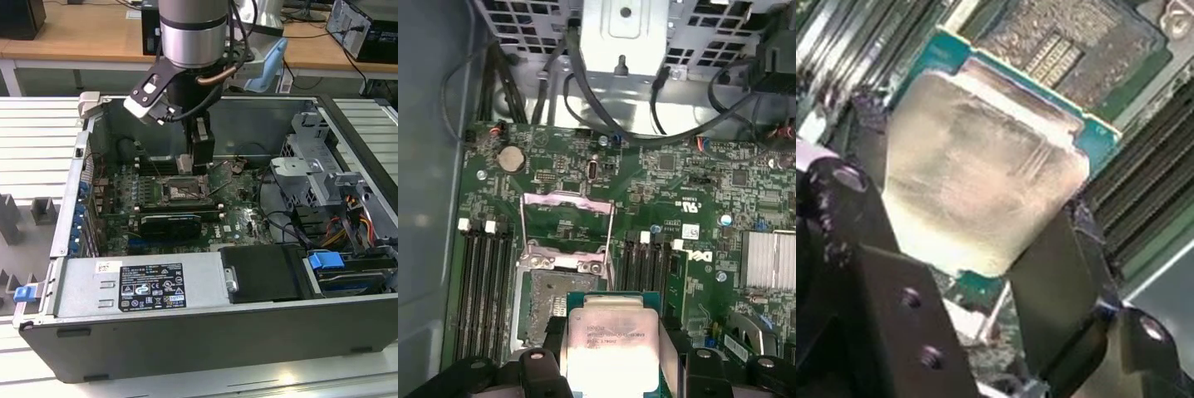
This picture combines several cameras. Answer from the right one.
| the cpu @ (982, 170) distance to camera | 145 millimetres |
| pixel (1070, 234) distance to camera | 146 millimetres |
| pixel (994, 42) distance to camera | 236 millimetres |
